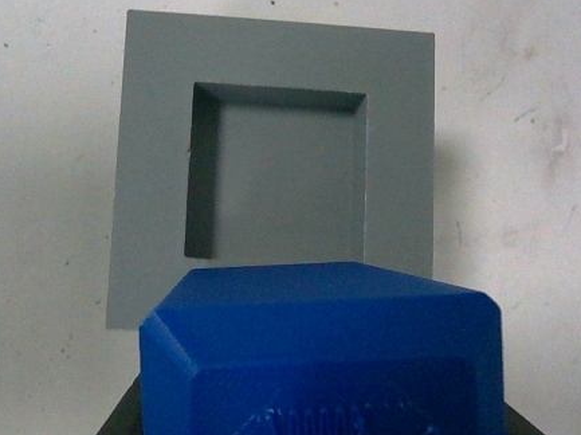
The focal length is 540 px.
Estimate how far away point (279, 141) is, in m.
0.17
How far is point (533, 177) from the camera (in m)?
0.24
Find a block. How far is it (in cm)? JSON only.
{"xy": [324, 399], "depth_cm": 6.0}
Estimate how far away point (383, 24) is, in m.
0.24
